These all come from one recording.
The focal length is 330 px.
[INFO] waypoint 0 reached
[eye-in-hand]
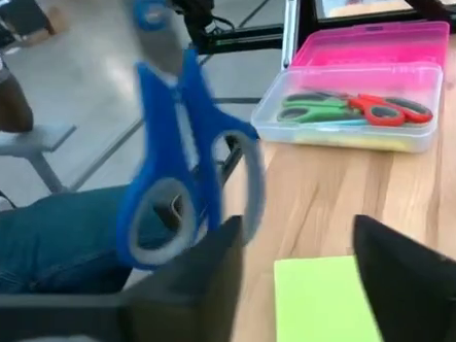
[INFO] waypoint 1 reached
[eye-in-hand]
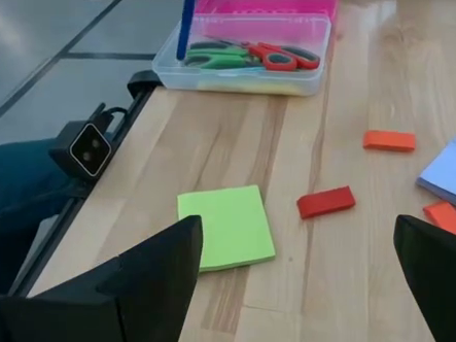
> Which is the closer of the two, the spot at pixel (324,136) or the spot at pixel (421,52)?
the spot at pixel (324,136)
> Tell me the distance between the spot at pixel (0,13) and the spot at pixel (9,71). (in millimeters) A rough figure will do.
1042 millimetres
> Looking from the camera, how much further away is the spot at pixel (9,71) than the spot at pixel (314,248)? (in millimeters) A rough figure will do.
2036 millimetres
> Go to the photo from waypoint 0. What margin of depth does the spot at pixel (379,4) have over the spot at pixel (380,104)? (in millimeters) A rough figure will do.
241 millimetres
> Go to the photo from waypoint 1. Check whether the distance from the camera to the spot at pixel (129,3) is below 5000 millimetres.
yes
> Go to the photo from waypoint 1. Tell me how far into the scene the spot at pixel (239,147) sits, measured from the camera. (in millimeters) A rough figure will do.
362 millimetres
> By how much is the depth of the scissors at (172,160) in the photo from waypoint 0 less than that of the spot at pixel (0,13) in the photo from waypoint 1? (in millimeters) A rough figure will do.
2820 millimetres
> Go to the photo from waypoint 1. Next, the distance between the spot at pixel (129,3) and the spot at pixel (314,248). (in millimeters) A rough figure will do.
2909 millimetres
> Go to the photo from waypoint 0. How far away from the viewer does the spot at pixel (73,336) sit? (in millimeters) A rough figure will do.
39 millimetres
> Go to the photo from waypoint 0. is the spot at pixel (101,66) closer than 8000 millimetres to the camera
yes
